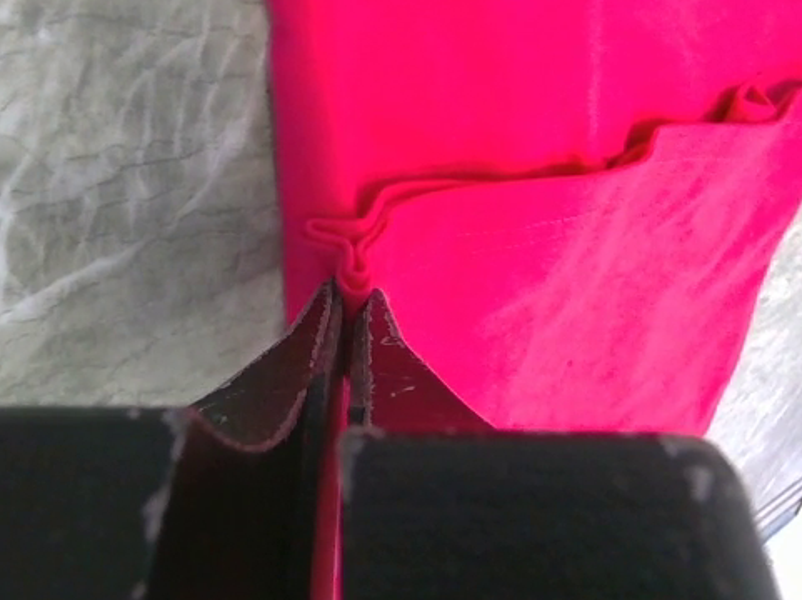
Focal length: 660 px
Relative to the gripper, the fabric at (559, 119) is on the right.
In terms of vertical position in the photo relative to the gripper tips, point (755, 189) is further up.
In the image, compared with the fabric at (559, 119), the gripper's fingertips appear lower.
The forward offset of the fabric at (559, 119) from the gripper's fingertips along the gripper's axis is 52 mm.
